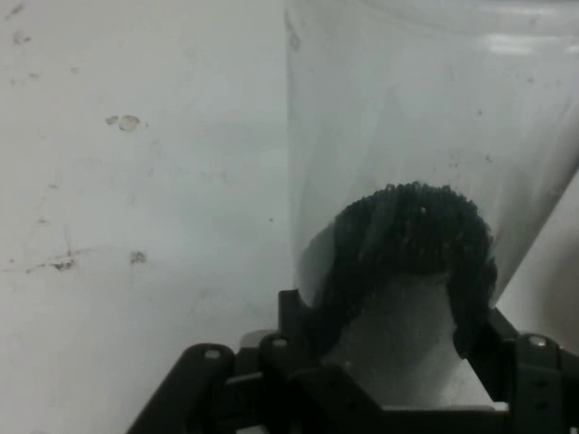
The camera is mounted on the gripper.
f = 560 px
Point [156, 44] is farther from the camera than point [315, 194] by 75mm.
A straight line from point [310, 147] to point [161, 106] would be 95mm long.
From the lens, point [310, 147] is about 311mm away.
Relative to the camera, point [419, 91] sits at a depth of 322mm.
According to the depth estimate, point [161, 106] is 334mm from the camera.
